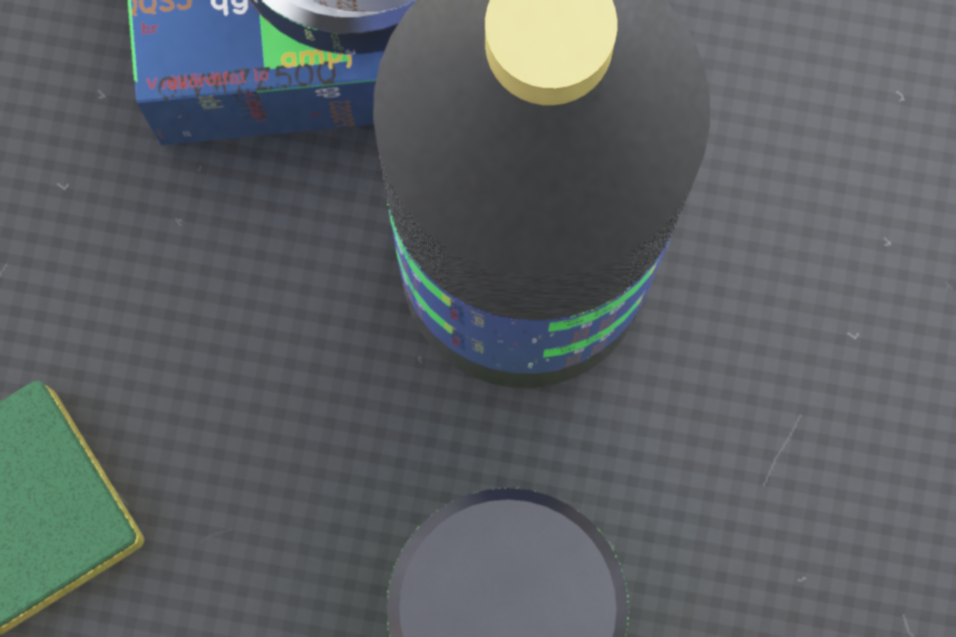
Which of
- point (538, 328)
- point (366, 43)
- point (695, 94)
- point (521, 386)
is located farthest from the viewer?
point (521, 386)

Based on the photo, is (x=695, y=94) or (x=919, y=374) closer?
(x=695, y=94)

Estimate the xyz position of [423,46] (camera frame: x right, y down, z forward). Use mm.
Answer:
(-14, -69, 591)

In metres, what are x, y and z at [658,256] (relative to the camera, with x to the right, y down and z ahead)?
(0.052, -0.018, 0.681)

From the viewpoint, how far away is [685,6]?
33.71 inches

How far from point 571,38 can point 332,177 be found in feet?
1.055

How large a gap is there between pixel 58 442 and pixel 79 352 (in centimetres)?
4.3

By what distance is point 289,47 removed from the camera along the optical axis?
31.04 inches

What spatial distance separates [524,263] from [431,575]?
0.487 ft

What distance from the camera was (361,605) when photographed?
0.822 meters

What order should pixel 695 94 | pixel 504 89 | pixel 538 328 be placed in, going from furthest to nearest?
1. pixel 538 328
2. pixel 695 94
3. pixel 504 89

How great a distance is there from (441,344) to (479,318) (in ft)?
0.366

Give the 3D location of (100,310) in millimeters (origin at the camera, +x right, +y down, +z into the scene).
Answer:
(-135, -3, 839)

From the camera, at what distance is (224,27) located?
2.590 feet

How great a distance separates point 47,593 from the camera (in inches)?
31.44

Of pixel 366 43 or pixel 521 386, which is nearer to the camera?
pixel 366 43

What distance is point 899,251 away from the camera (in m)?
0.842

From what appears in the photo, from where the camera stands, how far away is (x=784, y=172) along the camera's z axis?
0.847 m

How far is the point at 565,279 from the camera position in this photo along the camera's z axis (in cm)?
61.5

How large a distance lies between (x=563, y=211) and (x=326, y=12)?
0.645ft

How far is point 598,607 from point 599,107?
20.6 centimetres

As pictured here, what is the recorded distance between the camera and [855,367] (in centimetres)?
83.6
